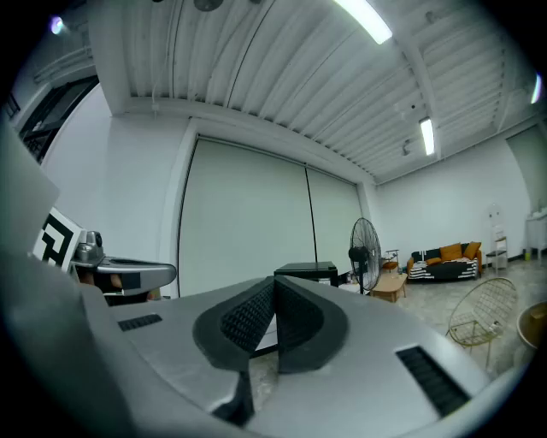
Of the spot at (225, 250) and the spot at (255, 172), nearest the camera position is the spot at (225, 250).
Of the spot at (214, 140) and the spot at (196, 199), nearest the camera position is the spot at (196, 199).
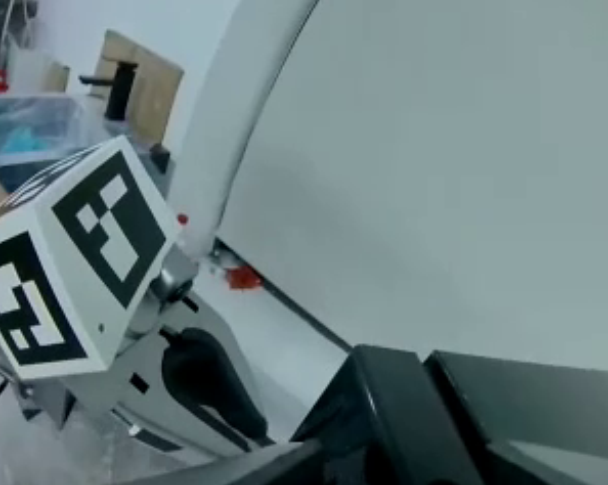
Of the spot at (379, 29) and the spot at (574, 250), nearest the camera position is the spot at (574, 250).
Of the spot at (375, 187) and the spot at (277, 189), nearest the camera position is the spot at (375, 187).
